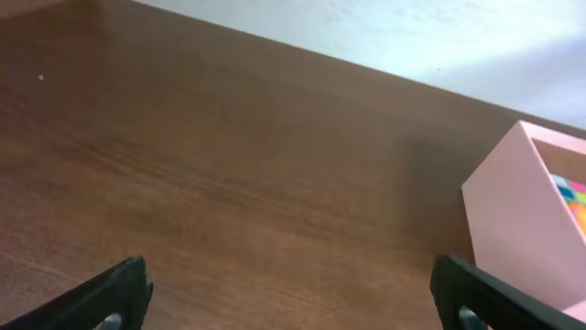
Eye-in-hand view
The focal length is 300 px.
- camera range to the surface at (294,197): 307mm
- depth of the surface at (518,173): 275mm
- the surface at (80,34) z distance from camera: 468mm
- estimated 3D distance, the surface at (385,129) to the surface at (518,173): 185mm
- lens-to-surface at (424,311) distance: 244mm
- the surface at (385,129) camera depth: 432mm
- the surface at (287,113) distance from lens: 415mm
